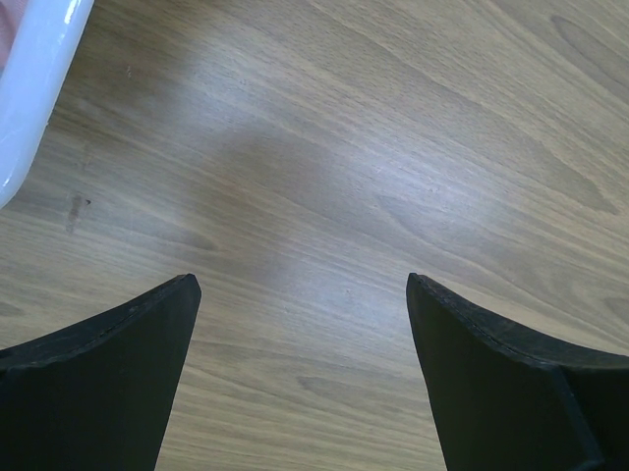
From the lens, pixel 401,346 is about 27.7 cm away.
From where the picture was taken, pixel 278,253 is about 24.2 cm away.
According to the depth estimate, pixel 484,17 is 23.1 cm from the camera.
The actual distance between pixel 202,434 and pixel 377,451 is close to 13.5 cm.
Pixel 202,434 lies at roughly 26.3 cm from the camera.
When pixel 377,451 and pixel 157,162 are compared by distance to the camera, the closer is pixel 157,162.
